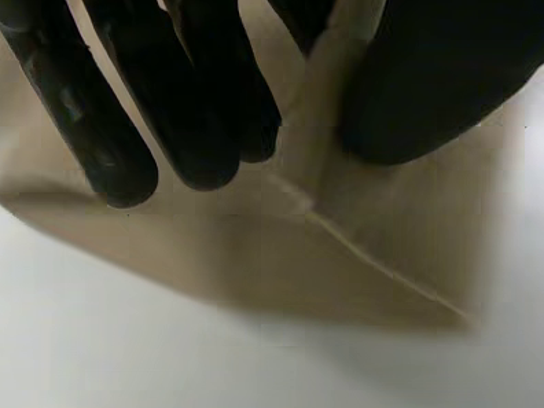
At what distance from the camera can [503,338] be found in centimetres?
20.3

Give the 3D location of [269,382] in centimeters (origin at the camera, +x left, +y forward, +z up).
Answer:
(0.1, 20.7, -6.8)

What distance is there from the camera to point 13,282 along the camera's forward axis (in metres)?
0.245

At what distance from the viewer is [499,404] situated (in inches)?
7.66

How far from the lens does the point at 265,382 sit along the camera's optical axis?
0.207 metres

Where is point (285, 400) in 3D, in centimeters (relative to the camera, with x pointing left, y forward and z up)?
(-0.5, 20.4, -7.4)

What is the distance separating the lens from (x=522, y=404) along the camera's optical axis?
0.193 meters

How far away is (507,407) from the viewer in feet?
0.636

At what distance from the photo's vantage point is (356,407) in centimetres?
19.9

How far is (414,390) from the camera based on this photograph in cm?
20.0

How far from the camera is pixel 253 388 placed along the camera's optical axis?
0.207m
